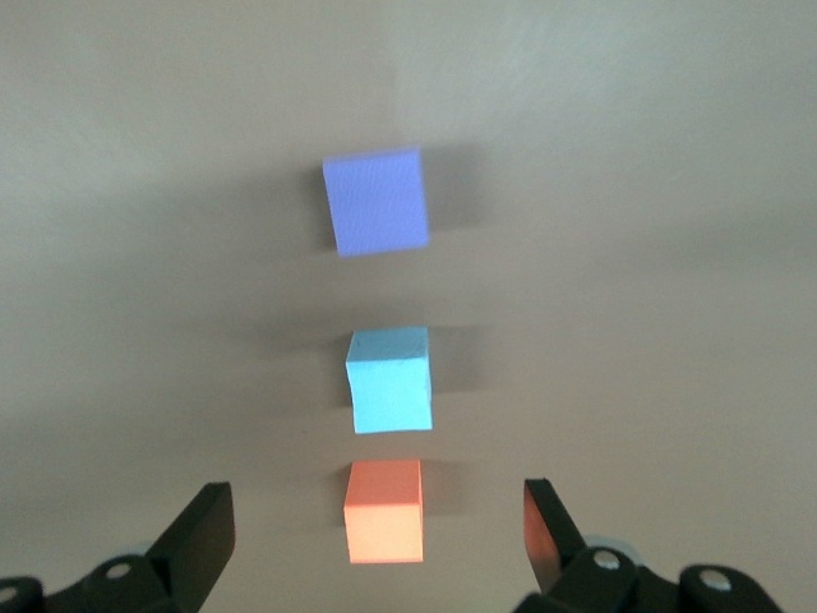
Query: If the robot collected items in top-down order as shown in the photo, which of the purple block at pixel (375, 199) or the orange block at pixel (384, 511) would be collected earlier?
Result: The purple block
Query: In standard image coordinates, where y grows downward, which of the orange block at pixel (384, 511) or the purple block at pixel (375, 199) has the larger y value?
Result: The orange block
